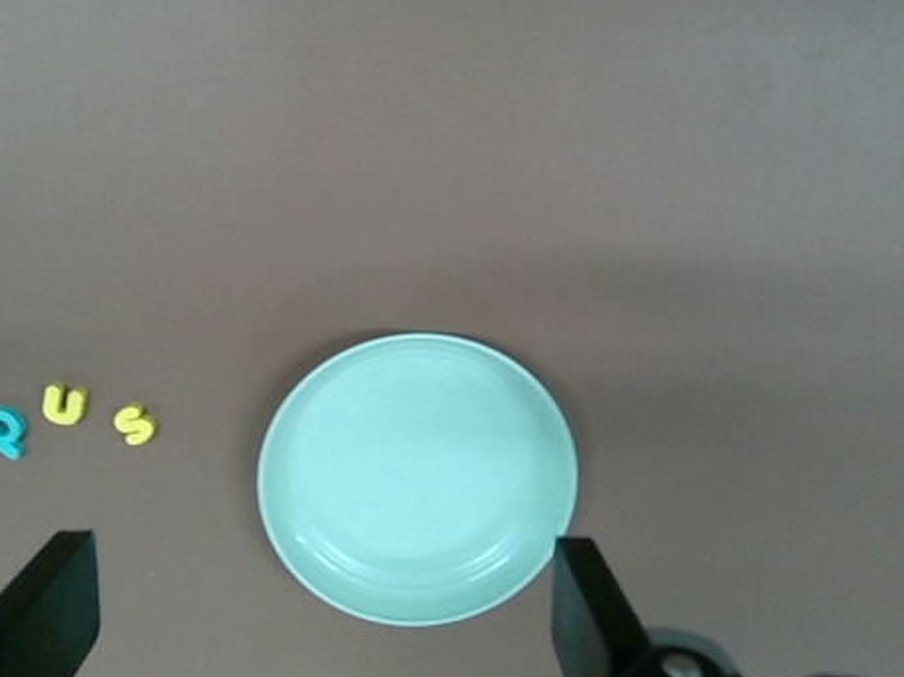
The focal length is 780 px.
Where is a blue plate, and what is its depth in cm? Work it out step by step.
Location: (421, 477)
Edges: (259, 480), (576, 480)
Size in pixels = 576 - 259 = 317 px
Real size ≈ 19.8 cm
Depth = focal length * real size / size in pixels = 780 * 19.8 / 317 = 48.7 cm
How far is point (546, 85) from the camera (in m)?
0.457
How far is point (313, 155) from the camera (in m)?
0.463
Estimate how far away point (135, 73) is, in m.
0.451
